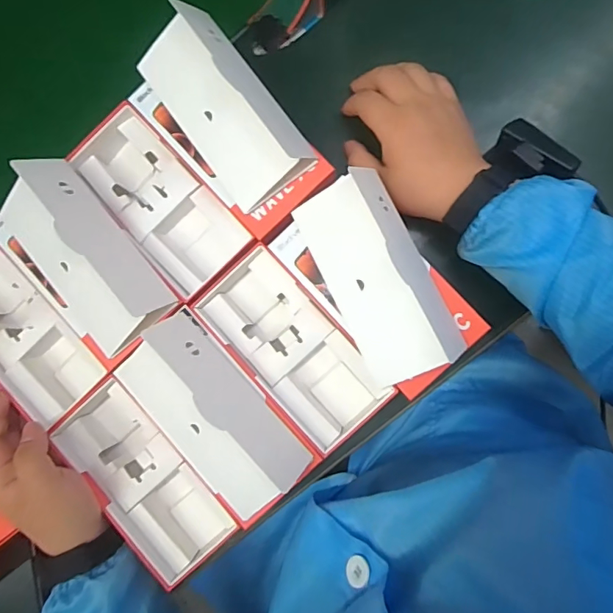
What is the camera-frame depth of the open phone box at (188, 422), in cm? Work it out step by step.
Edges: (143, 331), (282, 496)
Actual size across the line of sight ≈ 20.0 cm
Size in pixels = √((282 − 143)² + (496 − 331)²) = 216 px
Focal length ≈ 470 px
Depth = focal length × actual size ÷ size in pixels = 470 × 20.0 ÷ 216 = 43.5 cm
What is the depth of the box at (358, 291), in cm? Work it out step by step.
Edges: (263, 386), (416, 248)
Actual size across the line of sight ≈ 17.8 cm
Size in pixels = √((416 − 263)² + (386 − 248)²) = 206 px
Depth = focal length × actual size ÷ size in pixels = 470 × 17.8 ÷ 206 = 40.6 cm
